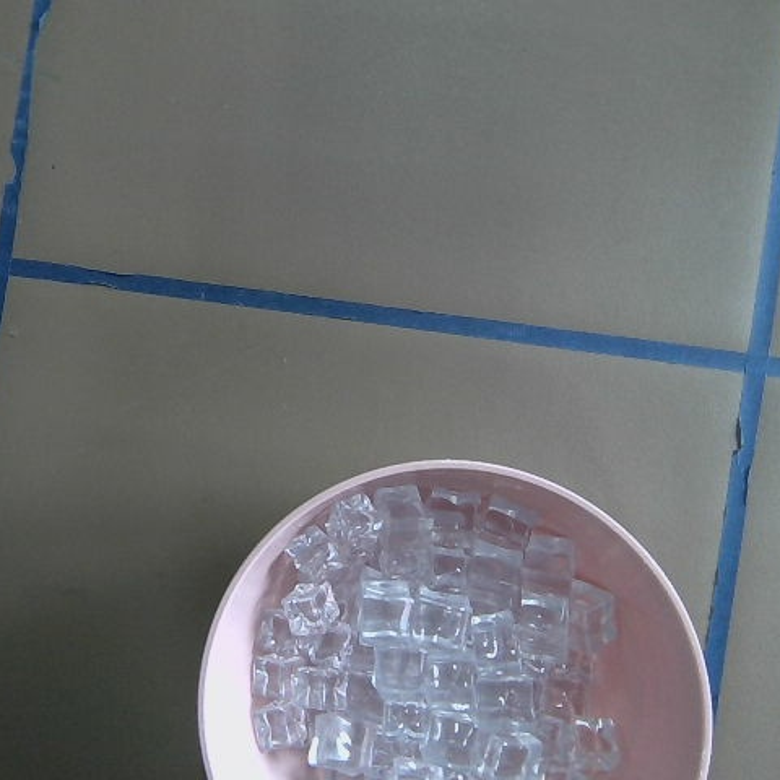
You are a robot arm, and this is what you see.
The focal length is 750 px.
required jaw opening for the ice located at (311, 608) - 2.4 centimetres.
